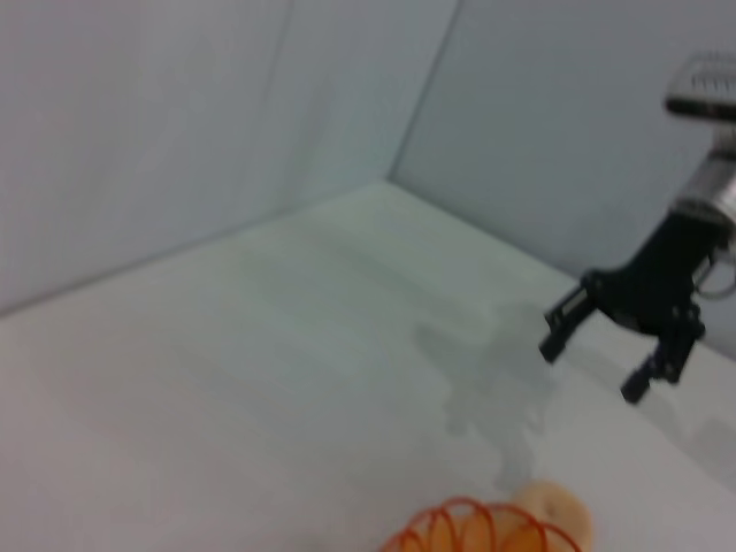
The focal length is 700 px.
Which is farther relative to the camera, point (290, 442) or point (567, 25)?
point (567, 25)

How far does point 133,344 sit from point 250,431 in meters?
0.117

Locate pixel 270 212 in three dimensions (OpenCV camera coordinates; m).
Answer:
(-0.101, -0.076, 0.793)

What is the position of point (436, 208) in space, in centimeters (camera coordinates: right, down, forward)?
(11.1, -10.3, 101.9)

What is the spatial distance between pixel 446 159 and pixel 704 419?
0.480 meters

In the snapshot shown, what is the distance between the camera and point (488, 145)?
3.198ft

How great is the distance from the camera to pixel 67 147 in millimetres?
488

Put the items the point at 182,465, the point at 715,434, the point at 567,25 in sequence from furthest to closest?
the point at 567,25, the point at 715,434, the point at 182,465

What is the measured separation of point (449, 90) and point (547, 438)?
21.50 inches

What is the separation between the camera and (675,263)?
1.652ft

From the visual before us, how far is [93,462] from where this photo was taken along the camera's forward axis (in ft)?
1.409

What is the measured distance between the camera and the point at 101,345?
523mm

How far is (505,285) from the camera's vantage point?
34.24 inches

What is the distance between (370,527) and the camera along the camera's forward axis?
0.461 meters

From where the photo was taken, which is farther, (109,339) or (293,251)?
(293,251)

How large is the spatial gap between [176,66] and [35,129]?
0.405ft

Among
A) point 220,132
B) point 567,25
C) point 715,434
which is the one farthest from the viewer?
point 567,25

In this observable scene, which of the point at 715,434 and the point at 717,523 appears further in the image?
the point at 715,434

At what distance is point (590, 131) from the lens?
899 millimetres

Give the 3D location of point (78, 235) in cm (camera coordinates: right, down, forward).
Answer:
(-21.7, -3.4, 54.4)

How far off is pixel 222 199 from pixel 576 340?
1.396ft

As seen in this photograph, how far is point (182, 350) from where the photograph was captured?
1.801ft

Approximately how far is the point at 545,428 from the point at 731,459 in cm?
21.7
